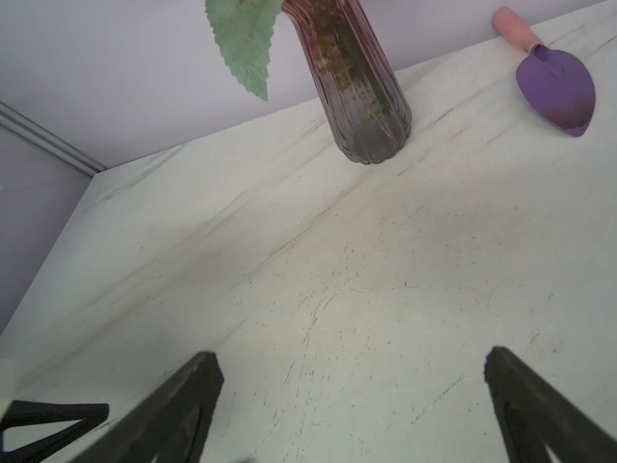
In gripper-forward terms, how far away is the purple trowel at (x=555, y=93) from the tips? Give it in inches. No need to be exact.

Around 10 inches.

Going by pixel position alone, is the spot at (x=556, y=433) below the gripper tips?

Yes.

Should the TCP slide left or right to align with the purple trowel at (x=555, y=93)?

Right.

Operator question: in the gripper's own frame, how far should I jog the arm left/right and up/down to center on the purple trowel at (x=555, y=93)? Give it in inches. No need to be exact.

Right 8 inches, then up 2 inches.

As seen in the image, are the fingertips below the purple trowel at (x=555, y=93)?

Yes.

